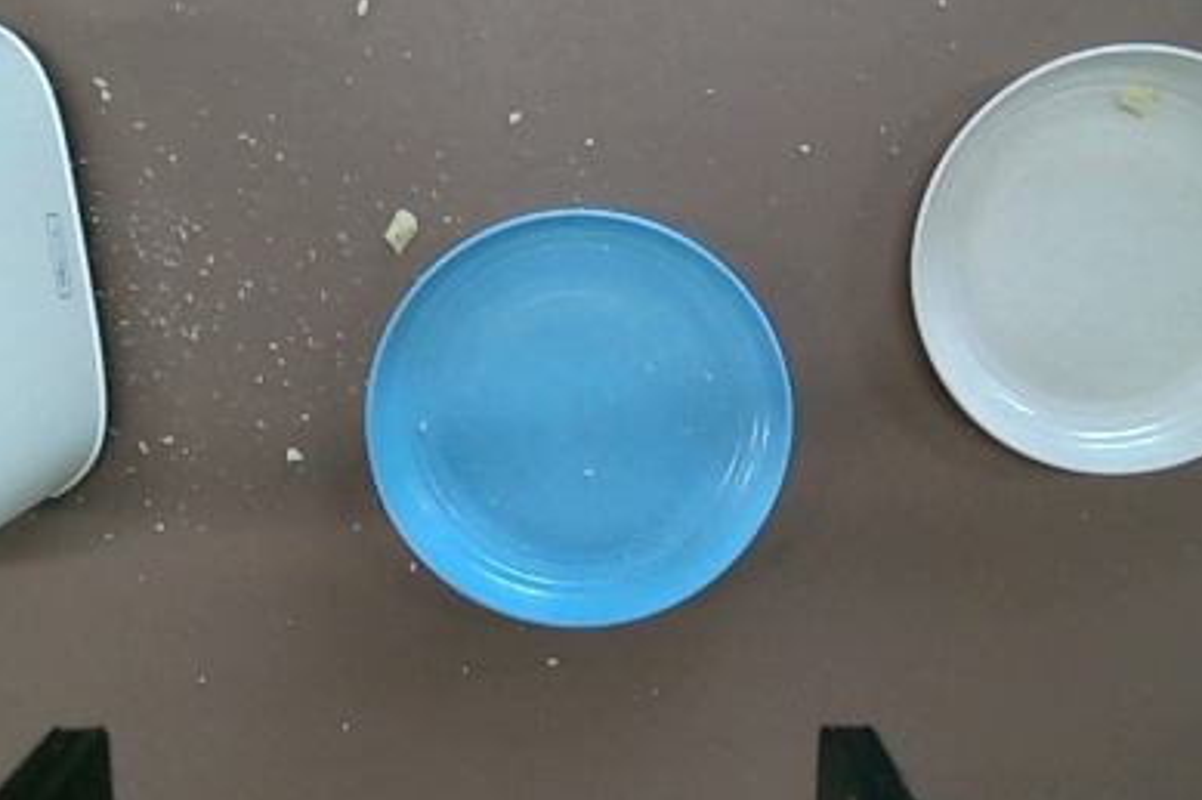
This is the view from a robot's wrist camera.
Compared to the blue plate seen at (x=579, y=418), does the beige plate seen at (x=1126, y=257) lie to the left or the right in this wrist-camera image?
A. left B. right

B

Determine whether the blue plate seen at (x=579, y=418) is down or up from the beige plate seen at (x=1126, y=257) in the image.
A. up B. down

B

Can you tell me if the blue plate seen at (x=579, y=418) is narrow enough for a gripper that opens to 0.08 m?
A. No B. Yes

A

